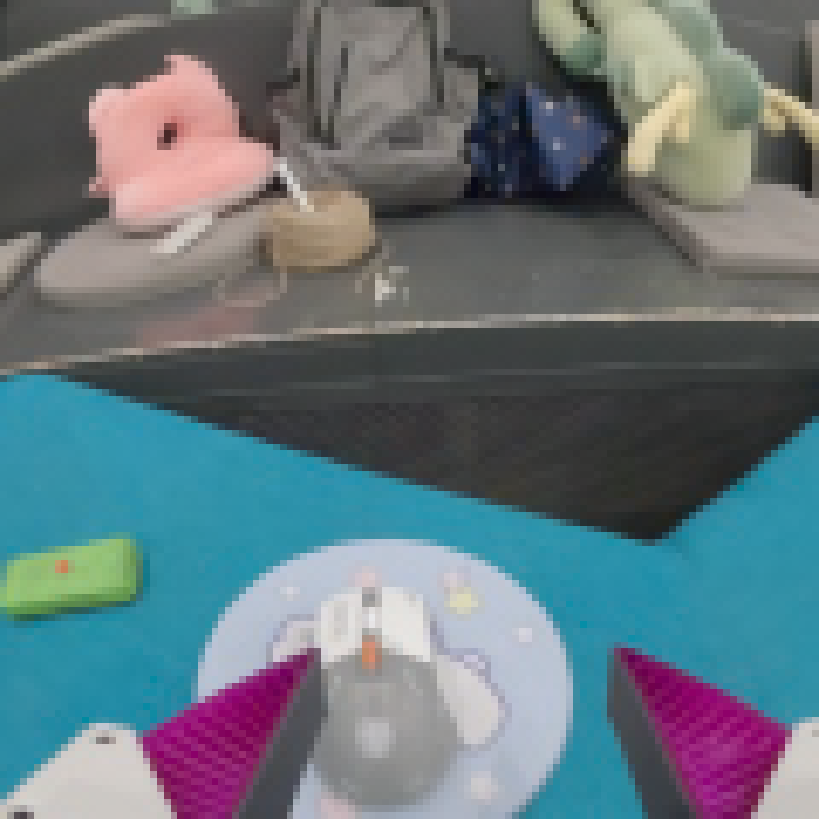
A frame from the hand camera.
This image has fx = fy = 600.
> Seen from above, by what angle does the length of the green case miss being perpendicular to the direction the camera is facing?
14 deg
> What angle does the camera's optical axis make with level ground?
35 deg
